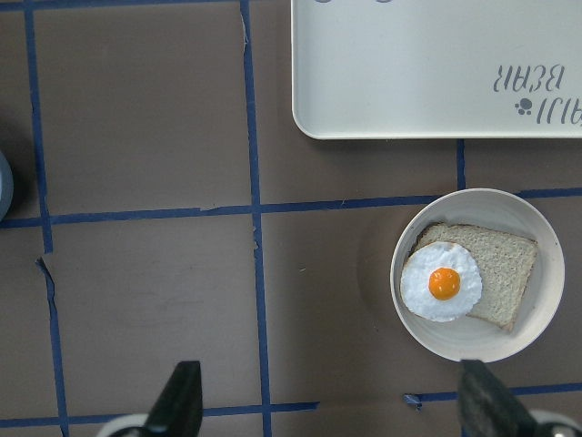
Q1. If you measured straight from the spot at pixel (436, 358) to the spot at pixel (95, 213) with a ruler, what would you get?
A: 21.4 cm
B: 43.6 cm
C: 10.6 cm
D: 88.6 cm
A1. B

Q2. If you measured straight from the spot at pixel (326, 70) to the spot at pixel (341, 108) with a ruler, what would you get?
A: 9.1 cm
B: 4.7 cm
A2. B

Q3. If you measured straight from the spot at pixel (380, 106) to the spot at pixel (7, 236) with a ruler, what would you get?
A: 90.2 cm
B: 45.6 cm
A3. B

